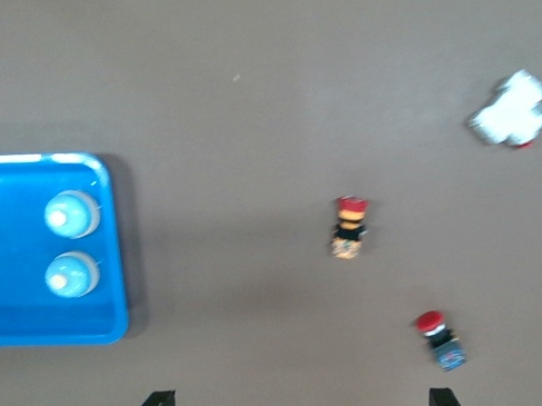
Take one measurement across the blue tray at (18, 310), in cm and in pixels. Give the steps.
Physical size ≈ 26.8 cm
Edges: (50, 154), (50, 344)
Apparent size = 344 − 154 = 190 px
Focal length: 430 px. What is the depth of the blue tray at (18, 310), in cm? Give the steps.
Distance = focal length × physical size / apparent size = 430 × 26.8 / 190 = 60.7 cm
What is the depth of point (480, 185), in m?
0.563
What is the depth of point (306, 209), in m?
0.580
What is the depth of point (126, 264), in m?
0.607
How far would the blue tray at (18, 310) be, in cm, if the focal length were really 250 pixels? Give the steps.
Distance = focal length × physical size / apparent size = 250 × 26.8 / 190 = 35.3 cm
